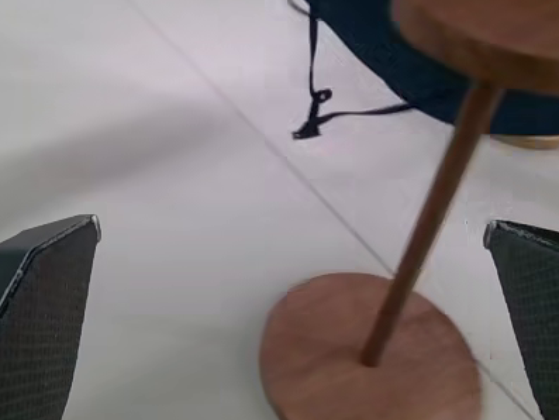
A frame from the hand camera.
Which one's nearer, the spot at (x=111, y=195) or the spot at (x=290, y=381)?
The spot at (x=290, y=381).
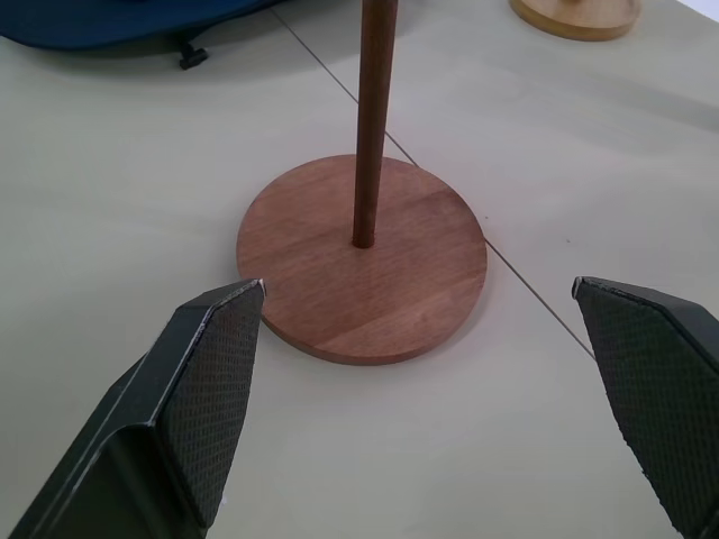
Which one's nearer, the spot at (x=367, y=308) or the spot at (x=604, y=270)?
The spot at (x=367, y=308).
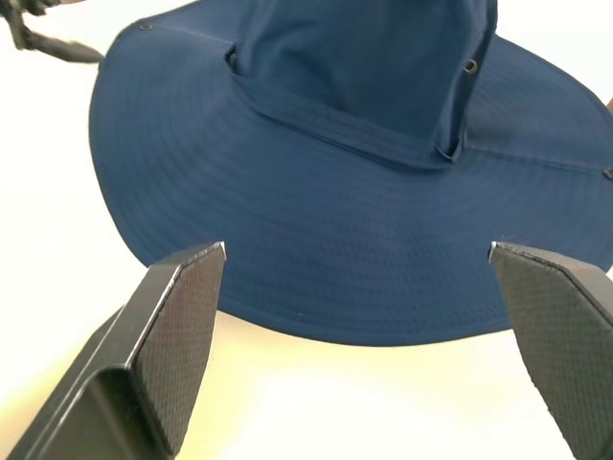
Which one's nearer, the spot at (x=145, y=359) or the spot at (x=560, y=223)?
The spot at (x=145, y=359).
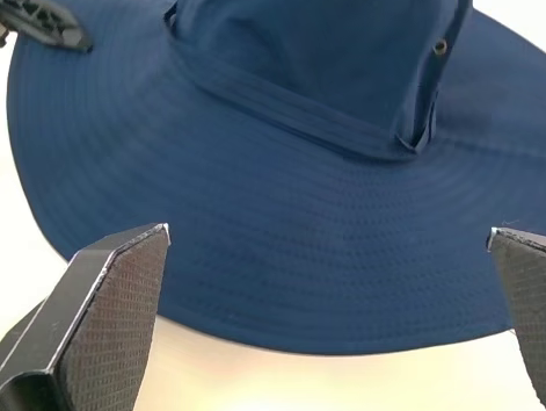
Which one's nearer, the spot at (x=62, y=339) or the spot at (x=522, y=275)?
The spot at (x=62, y=339).
